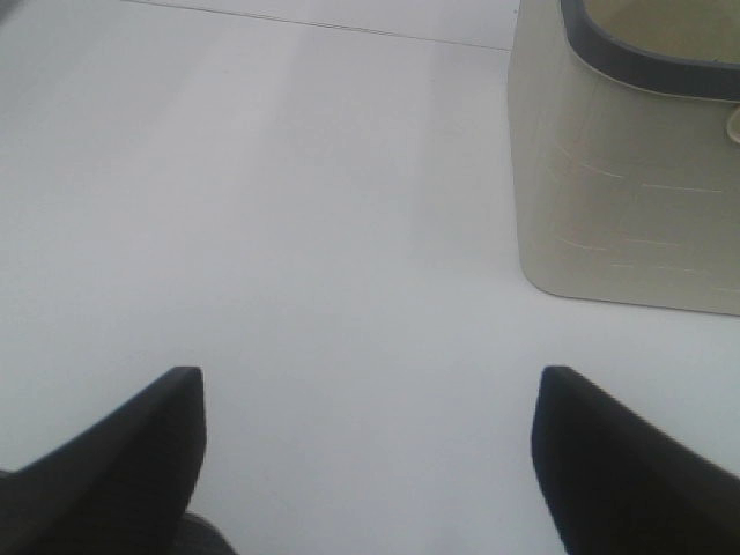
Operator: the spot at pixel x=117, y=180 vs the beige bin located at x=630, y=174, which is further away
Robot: The spot at pixel x=117, y=180 lies farther out.
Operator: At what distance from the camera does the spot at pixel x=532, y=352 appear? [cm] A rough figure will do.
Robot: Approximately 38 cm.
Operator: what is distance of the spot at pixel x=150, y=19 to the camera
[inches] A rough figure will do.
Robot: Looks like 23 in.
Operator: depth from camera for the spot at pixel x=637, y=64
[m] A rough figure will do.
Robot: Somewhere near 0.27 m.
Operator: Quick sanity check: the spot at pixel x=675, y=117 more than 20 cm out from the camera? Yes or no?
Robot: Yes
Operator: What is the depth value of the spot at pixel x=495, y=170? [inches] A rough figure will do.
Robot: It's 19 in away.
